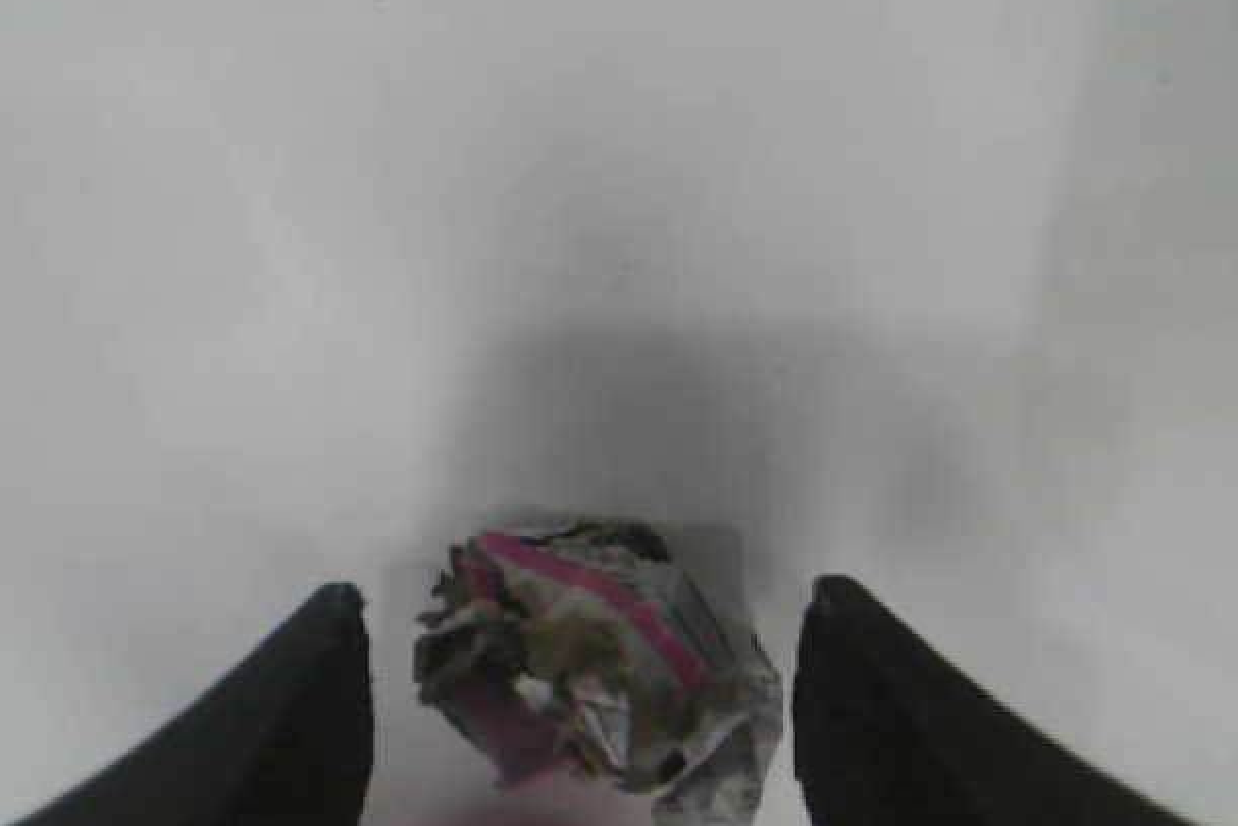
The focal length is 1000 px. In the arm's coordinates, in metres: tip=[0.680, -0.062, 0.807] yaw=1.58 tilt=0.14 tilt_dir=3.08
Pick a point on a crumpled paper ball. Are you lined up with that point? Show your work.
Crumpled paper ball: pixel (596, 674)
Going straight down, the gripper lands at: (579, 609)
Offset right in the image: about 0.001 m
Offset up in the image: about 0.001 m
Image right, in the arm's axes = (cos(yaw), sin(yaw)) = (cos(1.58), sin(1.58)) = (-0.009, 1.000)
Image up, in the arm's axes = (-sin(yaw), cos(yaw)) = (-1.000, -0.009)
Move = offset right * image right + offset up * image up = 0.001 * (-0.009, 1.000) + 0.001 * (-1.000, -0.009) = (-0.001, 0.001) m
Target = tip + move = (0.680, -0.062) + (-0.001, 0.001) = (0.679, -0.061) m
Length of the move = sqrt((-0.001)^2 + 0.001^2) = 0.001 m
Lined up (within 0.02 m)? 0.001 < 0.02, so yes
